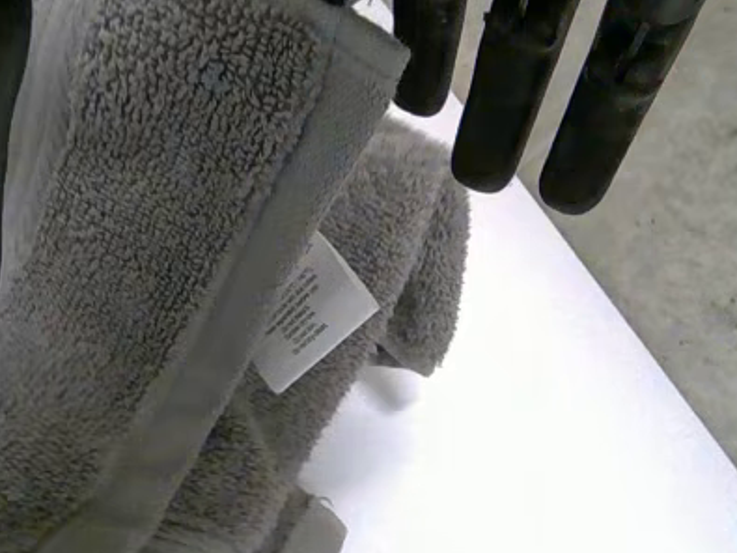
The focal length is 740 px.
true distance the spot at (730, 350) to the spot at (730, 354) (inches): 0.1
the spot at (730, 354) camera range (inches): 23.7
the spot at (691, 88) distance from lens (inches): 24.0
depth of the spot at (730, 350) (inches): 23.7
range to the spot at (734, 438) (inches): 23.6
